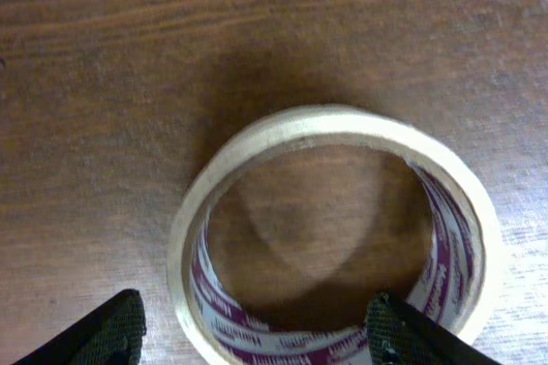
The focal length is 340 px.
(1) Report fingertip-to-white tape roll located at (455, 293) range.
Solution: Around 5.7cm
